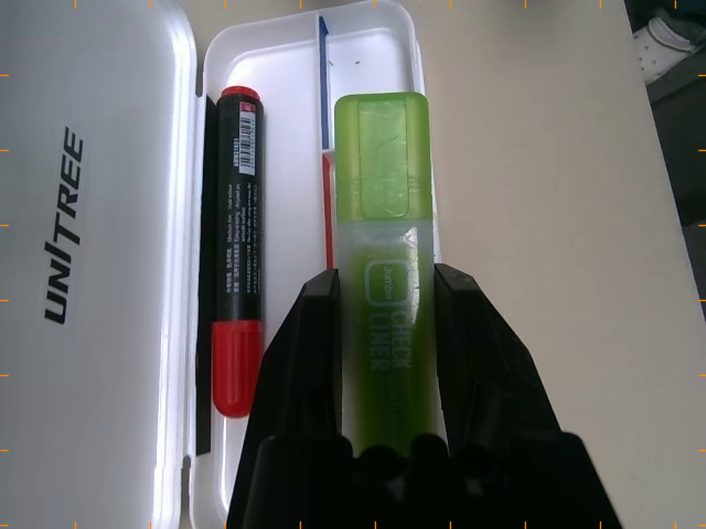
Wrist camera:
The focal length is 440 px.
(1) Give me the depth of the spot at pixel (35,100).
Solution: Estimated at 109 mm.
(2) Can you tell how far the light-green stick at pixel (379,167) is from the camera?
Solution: Depth: 110 mm.
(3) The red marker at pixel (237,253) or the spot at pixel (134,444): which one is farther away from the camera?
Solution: The red marker at pixel (237,253) sits farther back.
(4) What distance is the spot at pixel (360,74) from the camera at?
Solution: 177 mm.
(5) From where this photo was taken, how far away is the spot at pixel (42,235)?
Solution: I'd say 109 mm.
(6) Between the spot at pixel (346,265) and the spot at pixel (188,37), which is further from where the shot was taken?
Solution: I think the spot at pixel (188,37).
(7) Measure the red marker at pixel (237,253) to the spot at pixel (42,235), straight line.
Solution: They're about 60 mm apart.
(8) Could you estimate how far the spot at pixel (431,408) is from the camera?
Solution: 108 mm or so.
